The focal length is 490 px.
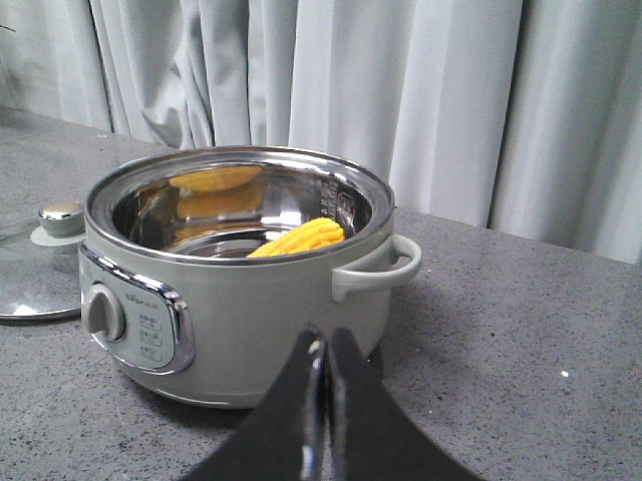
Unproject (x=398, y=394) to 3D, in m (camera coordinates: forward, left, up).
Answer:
(0.382, -0.057, -0.127)

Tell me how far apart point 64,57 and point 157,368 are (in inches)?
36.76

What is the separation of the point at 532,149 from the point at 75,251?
21.54 inches

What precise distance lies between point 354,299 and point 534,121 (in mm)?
378

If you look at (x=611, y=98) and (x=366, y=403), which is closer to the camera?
(x=366, y=403)

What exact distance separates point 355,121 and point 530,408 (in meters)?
0.47

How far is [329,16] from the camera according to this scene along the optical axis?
66.2 centimetres

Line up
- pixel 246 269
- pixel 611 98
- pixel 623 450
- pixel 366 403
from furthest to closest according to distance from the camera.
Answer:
pixel 611 98 → pixel 623 450 → pixel 246 269 → pixel 366 403

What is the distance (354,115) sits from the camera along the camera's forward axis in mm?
715

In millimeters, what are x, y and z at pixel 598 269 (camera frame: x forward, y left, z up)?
(572, -316, -45)

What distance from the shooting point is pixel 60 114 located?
1108mm

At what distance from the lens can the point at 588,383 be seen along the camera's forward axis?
40.0 cm

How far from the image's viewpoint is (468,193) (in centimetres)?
65.5

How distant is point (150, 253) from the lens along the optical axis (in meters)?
0.30

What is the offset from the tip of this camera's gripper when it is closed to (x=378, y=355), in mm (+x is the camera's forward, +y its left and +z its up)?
(305, -45, -76)

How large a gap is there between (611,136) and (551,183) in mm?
81

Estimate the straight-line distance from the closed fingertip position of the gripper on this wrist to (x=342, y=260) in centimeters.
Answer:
19.6

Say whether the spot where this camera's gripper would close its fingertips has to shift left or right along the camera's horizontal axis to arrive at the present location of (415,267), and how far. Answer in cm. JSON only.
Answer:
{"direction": "right", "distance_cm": 5.8}

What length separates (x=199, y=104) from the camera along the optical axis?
2.893 ft

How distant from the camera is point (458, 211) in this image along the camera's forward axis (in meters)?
0.67

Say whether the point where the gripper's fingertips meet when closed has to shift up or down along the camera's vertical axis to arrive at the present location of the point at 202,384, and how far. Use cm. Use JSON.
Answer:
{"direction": "down", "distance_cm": 6.9}

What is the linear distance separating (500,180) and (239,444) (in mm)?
634

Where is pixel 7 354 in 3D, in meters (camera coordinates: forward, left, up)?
(0.411, 0.264, -0.103)

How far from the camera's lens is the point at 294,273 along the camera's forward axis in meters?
0.30

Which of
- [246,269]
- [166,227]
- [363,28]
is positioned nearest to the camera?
[246,269]

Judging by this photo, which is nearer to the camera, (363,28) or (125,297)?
(125,297)

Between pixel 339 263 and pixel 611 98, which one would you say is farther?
pixel 611 98
